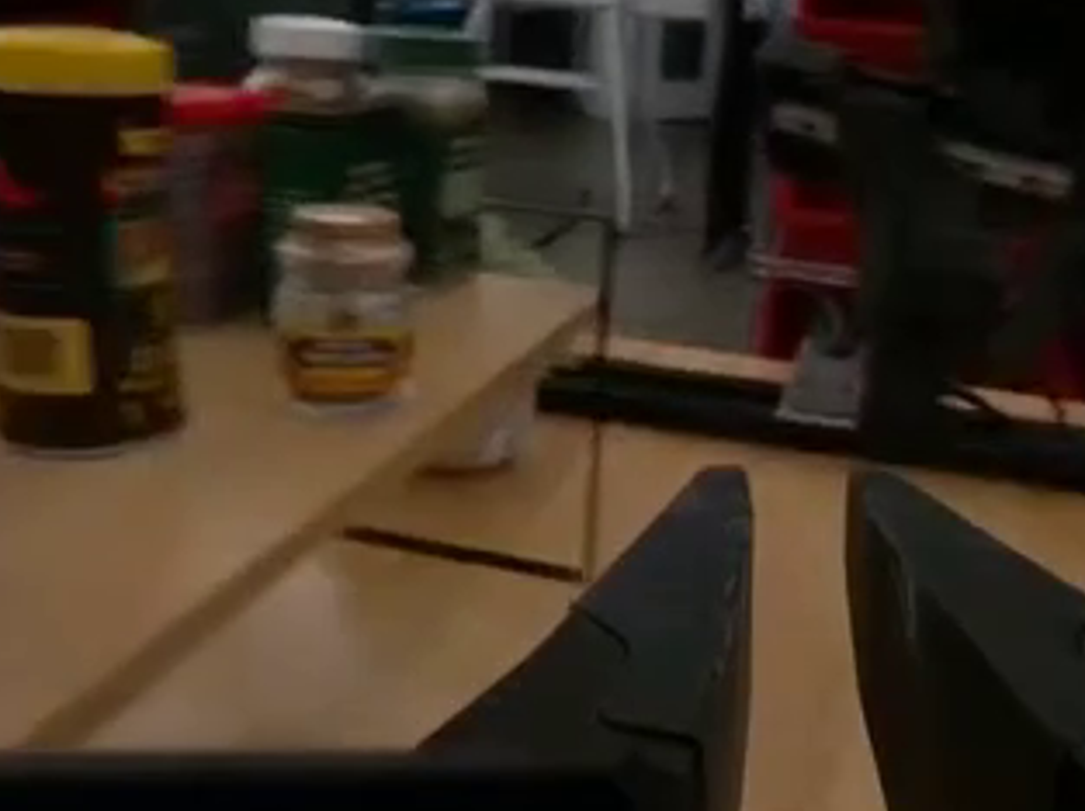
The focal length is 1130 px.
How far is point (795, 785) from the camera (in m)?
0.417
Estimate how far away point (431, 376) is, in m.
0.378
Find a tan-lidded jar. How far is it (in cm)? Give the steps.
Pixel: (341, 247)
Edge pixels: (341, 206), (341, 407)
Size in the image = 407 - 206 = 201 px
Actual size ≈ 5.9 cm
Distance from the camera = focal length · actual size / size in the image = 1130 · 5.9 / 201 = 33.2 cm
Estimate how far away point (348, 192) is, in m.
0.413
